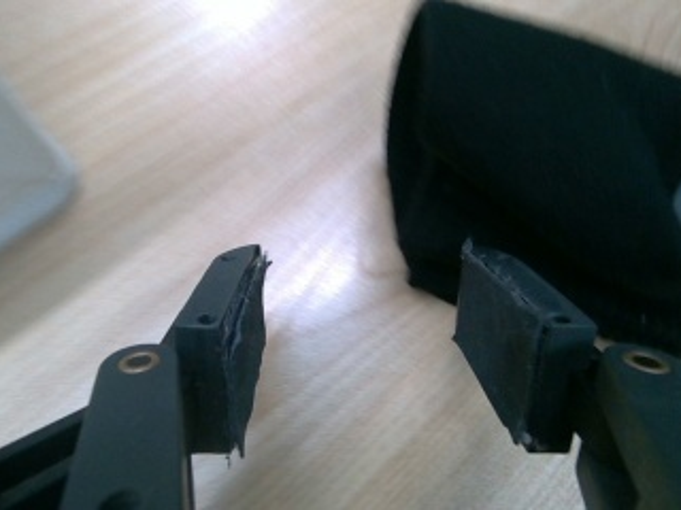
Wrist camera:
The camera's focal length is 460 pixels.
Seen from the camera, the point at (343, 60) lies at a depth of 163 mm.
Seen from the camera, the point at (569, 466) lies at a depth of 114 mm.
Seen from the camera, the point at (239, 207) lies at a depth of 135 mm.
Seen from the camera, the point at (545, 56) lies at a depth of 92 mm.
